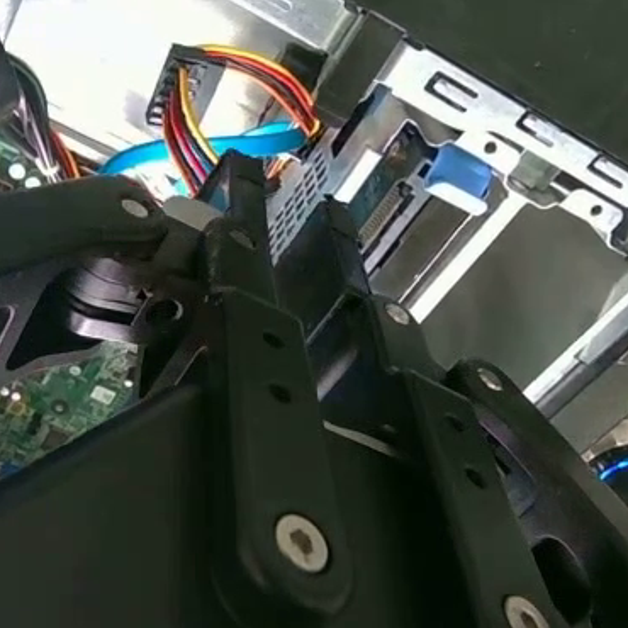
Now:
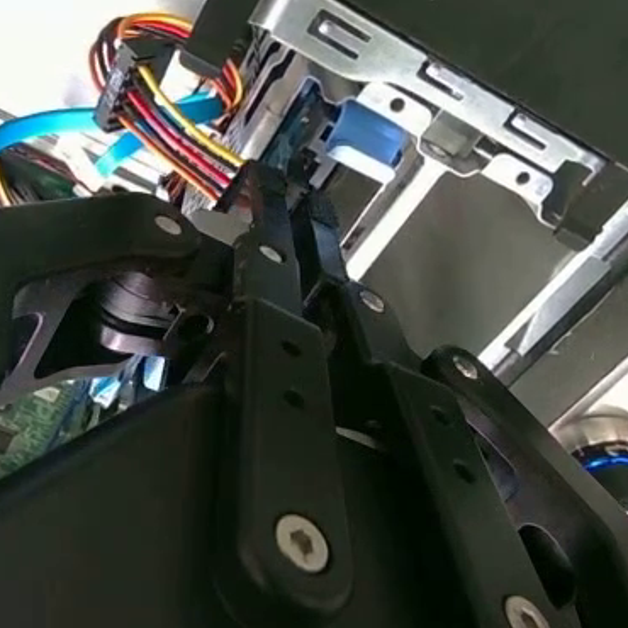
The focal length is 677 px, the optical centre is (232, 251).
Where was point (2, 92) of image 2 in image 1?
[74, 113]
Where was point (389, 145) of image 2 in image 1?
[479, 180]
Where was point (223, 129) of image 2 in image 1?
[303, 156]
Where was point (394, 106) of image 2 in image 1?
[487, 148]
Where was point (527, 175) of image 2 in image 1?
[599, 208]
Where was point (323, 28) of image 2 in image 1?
[437, 86]
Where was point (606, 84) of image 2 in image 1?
out of view
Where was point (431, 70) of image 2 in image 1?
[528, 121]
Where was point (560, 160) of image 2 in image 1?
out of view
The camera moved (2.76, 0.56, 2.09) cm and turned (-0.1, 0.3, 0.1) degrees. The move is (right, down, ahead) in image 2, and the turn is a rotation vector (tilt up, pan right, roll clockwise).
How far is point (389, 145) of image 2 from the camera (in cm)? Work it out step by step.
Same point in image 1: (479, 180)
Lens distortion: small
Corrected for the turn = (479, 180) rotated by (0.1, -0.3, -0.1) degrees = (475, 179)
Parallax in x = 475 - 389 = 86 px
Pixels from centre = 475 - 232 = 243 px
Depth = (focal length × move right - pixels from centre × move ahead) / parallax = (677 × 2.76 - 243 × 2.09) / 86 = (1868.52 - 507.87) / 86 = 1360.65 / 86 = 15.8 cm
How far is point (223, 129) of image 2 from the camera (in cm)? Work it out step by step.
Same point in image 1: (303, 156)
Lens distortion: small
Corrected for the turn = (303, 156) rotated by (0.1, -0.3, -0.1) degrees = (299, 155)
Parallax in x = 299 - 223 = 76 px
Pixels from centre = 299 - 232 = 67 px
Depth = (focal length × move right - pixels from centre × move ahead) / parallax = (677 × 2.76 - 67 × 2.09) / 76 = (1868.52 - 140.03) / 76 = 1728.49 / 76 = 22.7 cm
